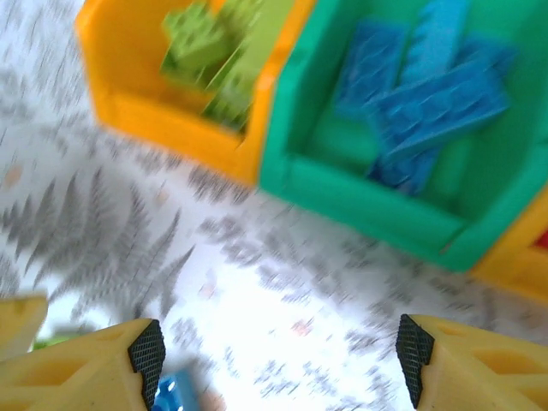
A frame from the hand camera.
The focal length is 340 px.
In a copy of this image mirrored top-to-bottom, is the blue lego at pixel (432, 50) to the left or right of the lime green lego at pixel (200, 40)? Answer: right
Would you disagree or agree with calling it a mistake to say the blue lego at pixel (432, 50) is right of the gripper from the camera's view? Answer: disagree
